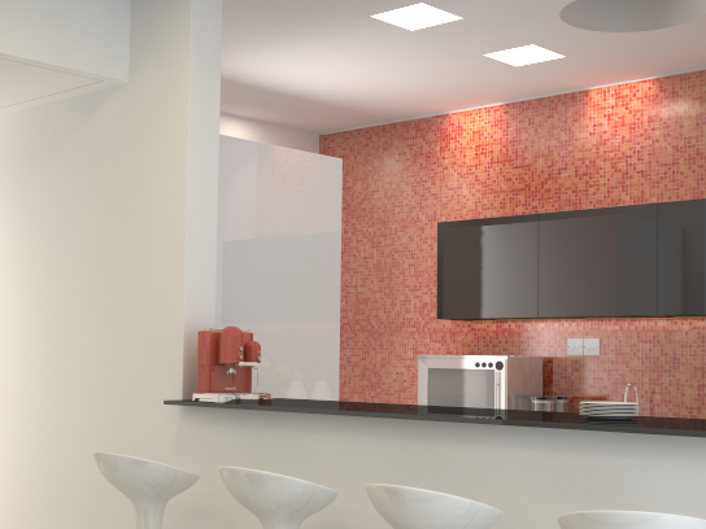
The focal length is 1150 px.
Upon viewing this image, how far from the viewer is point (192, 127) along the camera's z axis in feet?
17.6

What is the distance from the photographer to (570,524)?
3.22 metres

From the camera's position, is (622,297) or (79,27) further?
(622,297)

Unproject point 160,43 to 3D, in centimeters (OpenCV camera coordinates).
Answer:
(-93, -106, 553)

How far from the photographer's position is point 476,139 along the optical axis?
8095mm

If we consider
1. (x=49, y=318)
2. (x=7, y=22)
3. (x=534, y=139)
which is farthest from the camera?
(x=534, y=139)

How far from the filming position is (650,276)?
22.1ft

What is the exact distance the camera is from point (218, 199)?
5.68 m

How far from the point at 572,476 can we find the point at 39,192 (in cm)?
352

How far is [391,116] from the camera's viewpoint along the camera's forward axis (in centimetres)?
844

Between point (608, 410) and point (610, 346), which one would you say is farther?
point (610, 346)

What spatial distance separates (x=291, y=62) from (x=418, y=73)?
2.67 ft

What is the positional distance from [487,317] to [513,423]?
11.9 feet

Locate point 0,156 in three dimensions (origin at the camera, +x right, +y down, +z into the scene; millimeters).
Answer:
(-1989, -612, 6445)

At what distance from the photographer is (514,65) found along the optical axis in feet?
22.9

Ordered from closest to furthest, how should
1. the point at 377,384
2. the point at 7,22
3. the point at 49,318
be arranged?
the point at 7,22 < the point at 49,318 < the point at 377,384

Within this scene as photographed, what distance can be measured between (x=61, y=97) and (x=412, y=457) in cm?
294

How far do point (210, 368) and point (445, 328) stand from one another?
132 inches

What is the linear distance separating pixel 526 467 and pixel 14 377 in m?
3.30

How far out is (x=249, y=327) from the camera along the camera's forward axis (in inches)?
228

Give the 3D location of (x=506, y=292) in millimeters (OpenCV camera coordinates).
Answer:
(986, 180, 7405)

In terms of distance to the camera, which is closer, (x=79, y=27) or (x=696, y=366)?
(x=79, y=27)

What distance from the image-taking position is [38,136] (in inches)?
244
